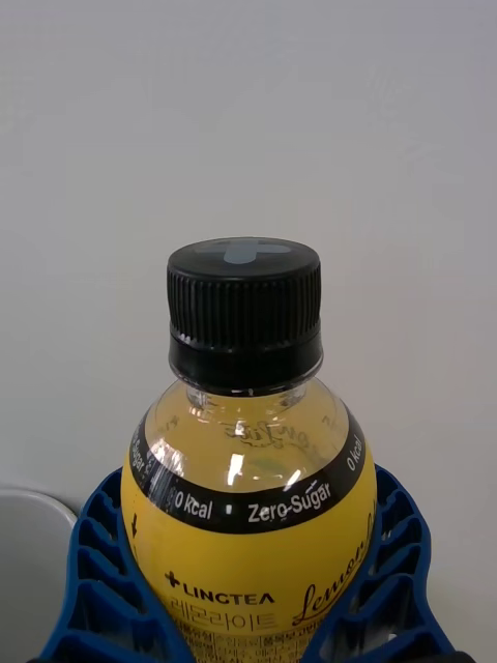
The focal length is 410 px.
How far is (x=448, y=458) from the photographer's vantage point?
21.5 cm

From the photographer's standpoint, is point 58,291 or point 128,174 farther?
point 58,291

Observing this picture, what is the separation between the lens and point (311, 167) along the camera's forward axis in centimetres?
18.9

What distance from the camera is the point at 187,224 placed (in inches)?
8.29

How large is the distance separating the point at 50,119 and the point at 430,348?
22.7 cm

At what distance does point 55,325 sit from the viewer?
25.5 centimetres

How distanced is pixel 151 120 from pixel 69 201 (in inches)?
2.53

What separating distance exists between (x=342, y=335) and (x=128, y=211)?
0.424 ft

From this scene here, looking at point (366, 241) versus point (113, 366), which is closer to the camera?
point (366, 241)

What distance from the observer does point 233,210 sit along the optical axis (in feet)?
0.665

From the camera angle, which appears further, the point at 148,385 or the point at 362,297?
the point at 148,385

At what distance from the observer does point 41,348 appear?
265 mm

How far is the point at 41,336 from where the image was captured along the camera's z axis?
0.262 metres

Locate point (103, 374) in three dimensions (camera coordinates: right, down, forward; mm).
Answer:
(-90, 25, 258)

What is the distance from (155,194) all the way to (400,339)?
144mm

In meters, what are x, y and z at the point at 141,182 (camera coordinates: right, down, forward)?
(-0.053, -0.078, 0.209)

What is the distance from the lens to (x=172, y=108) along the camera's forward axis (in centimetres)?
19.3

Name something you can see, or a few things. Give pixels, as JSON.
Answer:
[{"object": "bottle", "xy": [250, 528]}]
